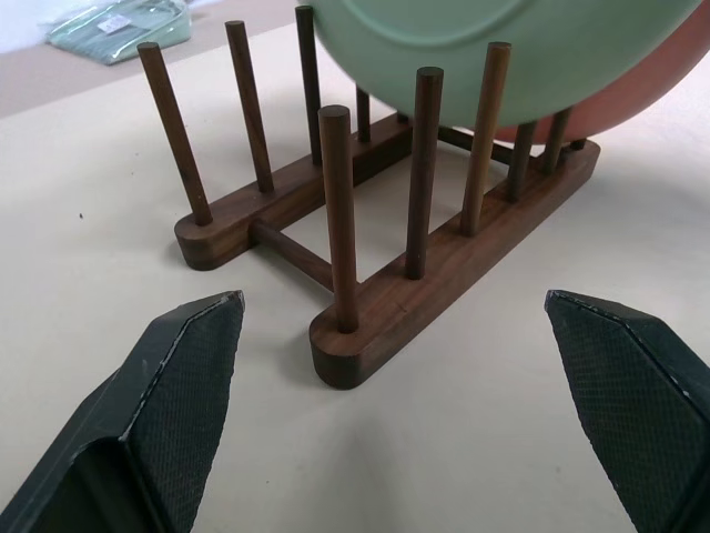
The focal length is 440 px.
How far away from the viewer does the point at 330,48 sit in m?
0.208

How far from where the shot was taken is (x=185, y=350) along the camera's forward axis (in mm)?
72

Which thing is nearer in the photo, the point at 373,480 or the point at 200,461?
the point at 200,461

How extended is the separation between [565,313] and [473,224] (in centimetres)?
9.8

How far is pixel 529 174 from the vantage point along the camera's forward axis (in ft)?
0.745

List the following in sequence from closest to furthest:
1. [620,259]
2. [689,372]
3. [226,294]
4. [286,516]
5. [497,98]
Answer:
[689,372], [226,294], [286,516], [497,98], [620,259]

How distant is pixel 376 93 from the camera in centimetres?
20.7

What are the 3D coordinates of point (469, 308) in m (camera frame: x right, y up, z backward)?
(0.049, -0.017, -0.186)

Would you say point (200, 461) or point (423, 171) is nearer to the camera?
point (200, 461)

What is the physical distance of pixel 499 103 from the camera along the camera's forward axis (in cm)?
15.8

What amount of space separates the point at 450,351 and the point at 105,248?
0.578 feet

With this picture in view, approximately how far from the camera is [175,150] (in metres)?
0.184

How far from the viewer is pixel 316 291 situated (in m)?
0.194

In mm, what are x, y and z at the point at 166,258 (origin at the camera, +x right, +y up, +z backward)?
(-93, 5, -214)

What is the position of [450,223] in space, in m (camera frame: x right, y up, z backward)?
(0.043, 0.020, -0.199)

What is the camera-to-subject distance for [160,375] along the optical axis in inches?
2.53

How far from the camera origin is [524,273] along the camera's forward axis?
7.93 inches

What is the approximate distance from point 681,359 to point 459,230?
13.1 cm

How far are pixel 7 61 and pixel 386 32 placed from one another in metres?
0.500

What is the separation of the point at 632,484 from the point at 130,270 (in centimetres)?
20.8

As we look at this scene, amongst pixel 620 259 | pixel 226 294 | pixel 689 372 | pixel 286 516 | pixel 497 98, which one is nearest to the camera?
pixel 689 372

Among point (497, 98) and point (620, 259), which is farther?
point (620, 259)

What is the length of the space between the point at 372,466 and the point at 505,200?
0.459 ft
